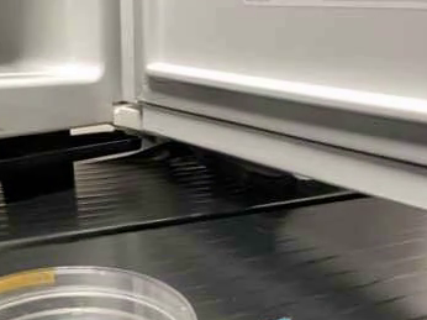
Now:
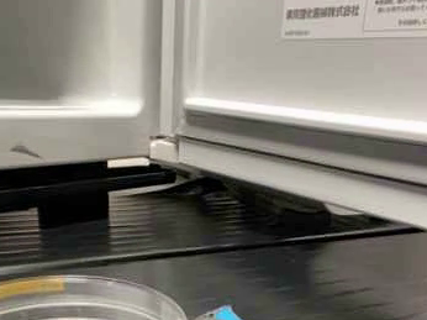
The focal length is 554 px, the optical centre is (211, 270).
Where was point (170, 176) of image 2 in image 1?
[136, 142]
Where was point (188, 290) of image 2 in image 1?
[158, 265]
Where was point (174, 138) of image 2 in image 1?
[138, 105]
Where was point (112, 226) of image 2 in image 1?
[79, 198]
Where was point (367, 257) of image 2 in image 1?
[331, 223]
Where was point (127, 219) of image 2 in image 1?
[94, 189]
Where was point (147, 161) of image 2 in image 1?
[111, 127]
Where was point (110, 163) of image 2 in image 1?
[73, 131]
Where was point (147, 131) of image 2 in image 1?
[109, 97]
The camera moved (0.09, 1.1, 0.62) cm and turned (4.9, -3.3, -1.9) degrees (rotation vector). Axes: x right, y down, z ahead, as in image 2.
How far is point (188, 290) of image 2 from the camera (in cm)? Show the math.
In image 1: (158, 265)
Lens distortion: small
With the camera's turn undone = (158, 265) rotated by (-4.9, 3.3, 1.9) degrees = (189, 311)
Disparity in y = 311 − 290 = 21 px
Pixels from centre = 311 − 270 = 41 px
Depth = (focal length × move down − pixels from centre × move ahead) / disparity = (554 × 1.1 − 41 × 0.62) / 21 = (609.4 − 25.42) / 21 = 583.98 / 21 = 27.8 cm
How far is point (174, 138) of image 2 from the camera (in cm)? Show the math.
In image 1: (138, 105)
Lens distortion: small
With the camera's turn undone = (138, 105) rotated by (-4.9, 3.3, 1.9) degrees = (176, 154)
Disparity in y = 154 − 138 = 16 px
Pixels from centre = 154 − 270 = -116 px
Depth = (focal length × move down − pixels from centre × move ahead) / disparity = (554 × 1.1 − (-116) × 0.62) / 16 = (609.4 − (-71.92)) / 16 = 681.32 / 16 = 42.6 cm
